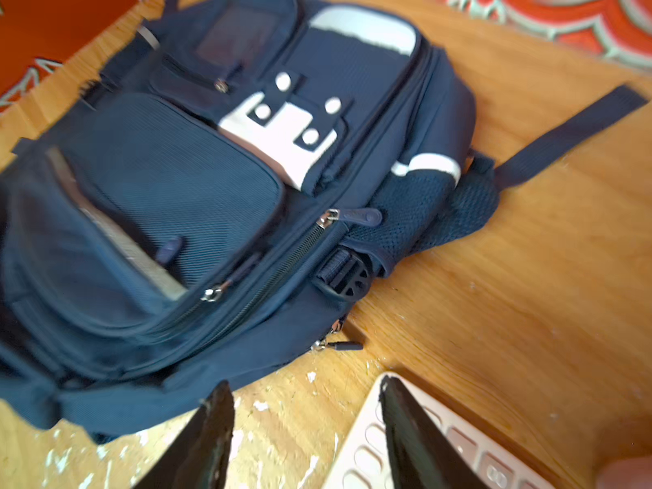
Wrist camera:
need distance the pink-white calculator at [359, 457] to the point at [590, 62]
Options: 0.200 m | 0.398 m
0.398 m

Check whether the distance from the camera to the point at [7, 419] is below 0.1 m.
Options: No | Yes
No

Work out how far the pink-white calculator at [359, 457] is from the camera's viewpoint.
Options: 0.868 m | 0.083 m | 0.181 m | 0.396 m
0.181 m

